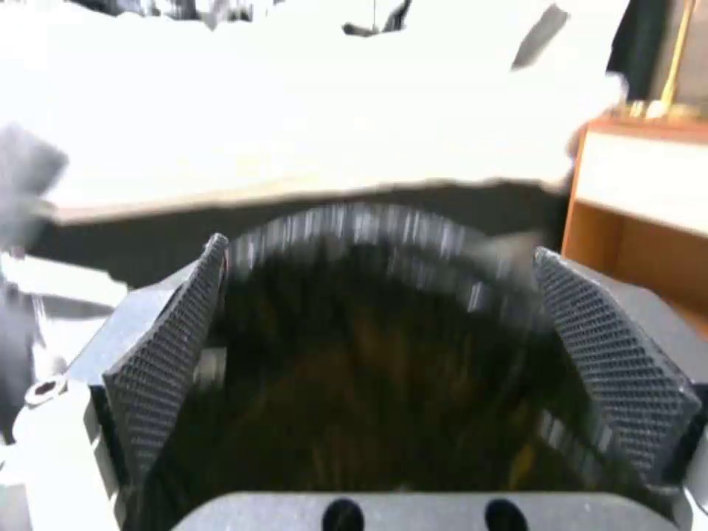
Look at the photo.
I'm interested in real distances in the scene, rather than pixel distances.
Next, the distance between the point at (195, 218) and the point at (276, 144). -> I get 17 centimeters.
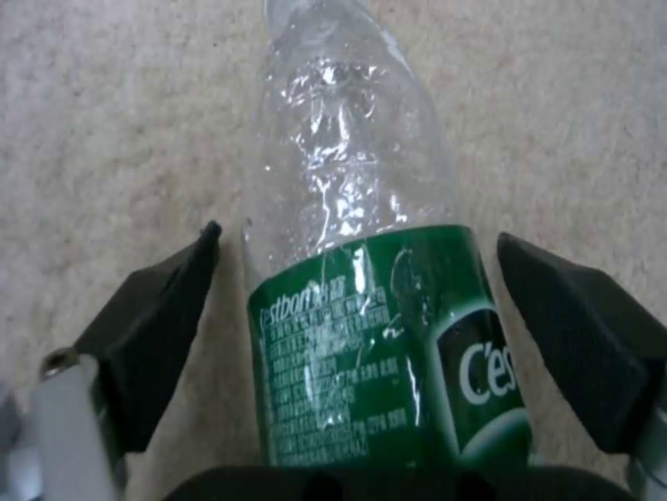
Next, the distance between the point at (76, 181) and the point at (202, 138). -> I get 5 centimeters.
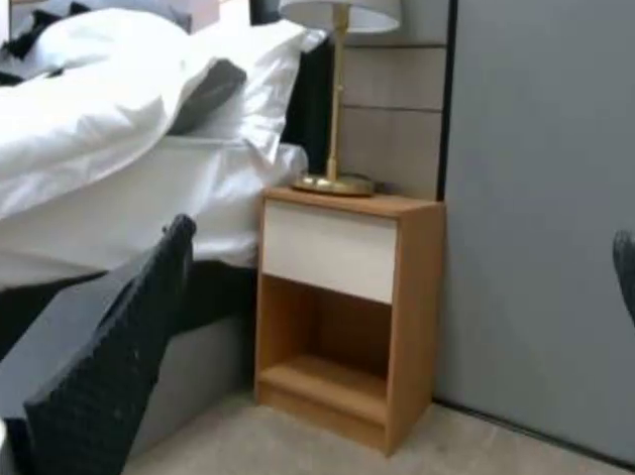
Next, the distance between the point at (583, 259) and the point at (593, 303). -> I get 8 centimeters.
